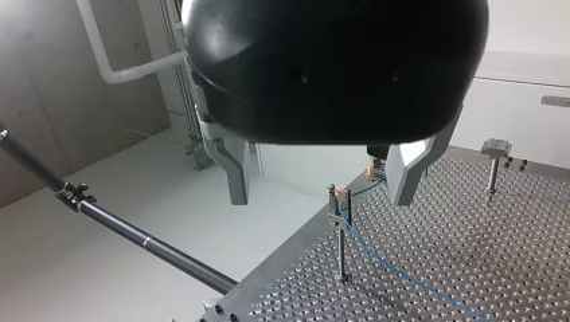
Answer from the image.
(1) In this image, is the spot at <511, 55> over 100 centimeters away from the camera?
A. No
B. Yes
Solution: B.
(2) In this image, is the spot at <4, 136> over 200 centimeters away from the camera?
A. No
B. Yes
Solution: A.
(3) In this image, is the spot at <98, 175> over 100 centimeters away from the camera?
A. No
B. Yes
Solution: B.
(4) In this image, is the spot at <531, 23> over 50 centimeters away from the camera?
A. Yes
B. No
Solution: A.
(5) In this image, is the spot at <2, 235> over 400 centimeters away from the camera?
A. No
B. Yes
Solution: A.
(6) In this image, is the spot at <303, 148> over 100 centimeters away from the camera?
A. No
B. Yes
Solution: B.
